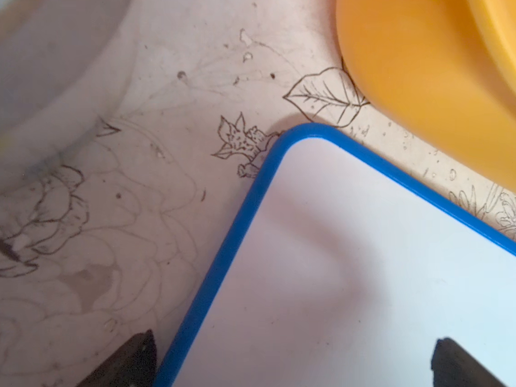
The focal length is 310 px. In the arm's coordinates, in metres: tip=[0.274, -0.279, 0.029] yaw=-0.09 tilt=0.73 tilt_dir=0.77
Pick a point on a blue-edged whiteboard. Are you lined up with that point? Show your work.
Blue-edged whiteboard: pixel (356, 269)
Going straight down, the gripper lands at: (266, 330)
Error right in the image ≈ 0.043 m
Error up in the image ≈ 0.017 m
Image right, in the arm's axes = (cos(yaw), sin(yaw)) = (cos(-0.09), sin(-0.09)) = (0.996, -0.090)
Image up, in the arm's axes = (-sin(yaw), cos(yaw)) = (0.090, 0.996)
Move = error right * image right + error up * image up = 0.043 * (0.996, -0.090) + 0.017 * (0.090, 0.996) = (0.044, 0.013) m
Goal = tip + move = (0.274, -0.279) + (0.044, 0.013) = (0.318, -0.266) m
Length of the move = sqrt(0.044^2 + 0.013^2) = 0.046 m
Lined up (within 0.02 m)? 0.046 >= 0.02, so no
